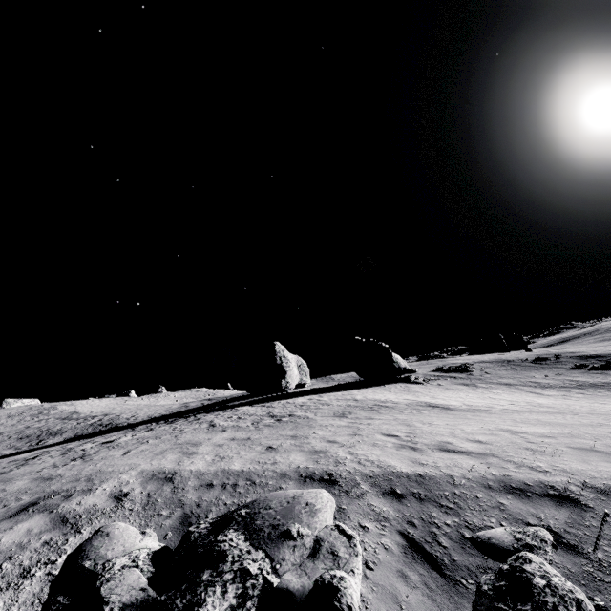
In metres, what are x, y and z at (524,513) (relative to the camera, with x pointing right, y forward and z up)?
(3.68, 5.13, -3.49)

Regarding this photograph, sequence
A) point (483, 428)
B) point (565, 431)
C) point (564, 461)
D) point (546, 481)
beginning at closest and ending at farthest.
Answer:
point (546, 481) < point (564, 461) < point (565, 431) < point (483, 428)

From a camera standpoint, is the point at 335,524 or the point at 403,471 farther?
the point at 403,471

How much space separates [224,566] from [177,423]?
787 inches

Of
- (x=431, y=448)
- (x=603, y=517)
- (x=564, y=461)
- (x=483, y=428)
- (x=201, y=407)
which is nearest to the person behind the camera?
(x=603, y=517)

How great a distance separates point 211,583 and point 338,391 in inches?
1137

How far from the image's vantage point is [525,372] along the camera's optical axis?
3731 cm

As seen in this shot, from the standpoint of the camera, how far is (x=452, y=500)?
560 cm

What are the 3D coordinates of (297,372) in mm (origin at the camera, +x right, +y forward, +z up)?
(-1031, 38812, -8551)

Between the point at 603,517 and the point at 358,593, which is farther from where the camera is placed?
the point at 603,517

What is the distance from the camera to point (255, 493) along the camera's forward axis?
6.53 m

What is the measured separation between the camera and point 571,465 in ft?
21.3

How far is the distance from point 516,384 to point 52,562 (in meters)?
37.2

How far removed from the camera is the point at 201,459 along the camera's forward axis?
8.99 meters

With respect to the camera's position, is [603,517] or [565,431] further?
[565,431]

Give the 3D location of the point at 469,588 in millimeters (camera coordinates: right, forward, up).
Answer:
(2156, 4023, -3728)

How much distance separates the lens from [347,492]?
20.0 feet

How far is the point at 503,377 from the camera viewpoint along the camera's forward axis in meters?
35.7

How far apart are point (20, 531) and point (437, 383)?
114ft

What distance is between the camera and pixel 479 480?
19.8 feet

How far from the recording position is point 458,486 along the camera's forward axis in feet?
19.5

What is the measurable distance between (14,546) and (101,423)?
37.4m

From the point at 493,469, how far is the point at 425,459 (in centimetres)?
141
